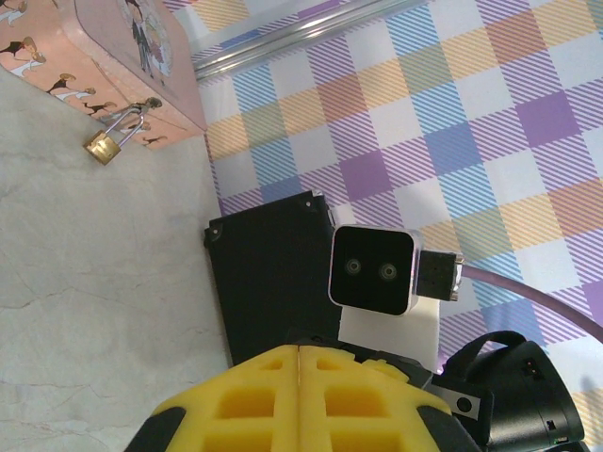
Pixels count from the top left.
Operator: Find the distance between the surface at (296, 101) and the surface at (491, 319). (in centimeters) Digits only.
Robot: 58.4
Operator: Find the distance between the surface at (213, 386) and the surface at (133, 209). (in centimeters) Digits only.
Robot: 42.7
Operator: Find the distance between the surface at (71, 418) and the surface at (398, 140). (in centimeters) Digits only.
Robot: 68.4
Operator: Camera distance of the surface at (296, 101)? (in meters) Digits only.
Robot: 0.804
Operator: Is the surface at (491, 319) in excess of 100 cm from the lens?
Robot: no
